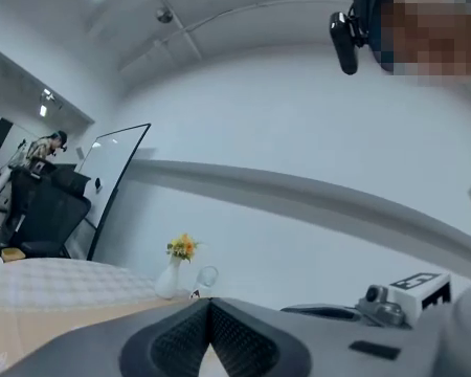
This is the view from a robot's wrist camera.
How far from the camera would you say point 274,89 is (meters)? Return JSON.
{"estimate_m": 1.064}
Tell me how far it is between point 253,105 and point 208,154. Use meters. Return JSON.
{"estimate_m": 0.462}
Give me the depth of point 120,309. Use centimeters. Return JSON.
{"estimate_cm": 32.0}
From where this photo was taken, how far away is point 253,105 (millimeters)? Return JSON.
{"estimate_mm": 1052}
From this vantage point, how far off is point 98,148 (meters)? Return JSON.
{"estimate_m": 1.384}
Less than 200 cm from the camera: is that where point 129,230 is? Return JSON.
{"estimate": true}
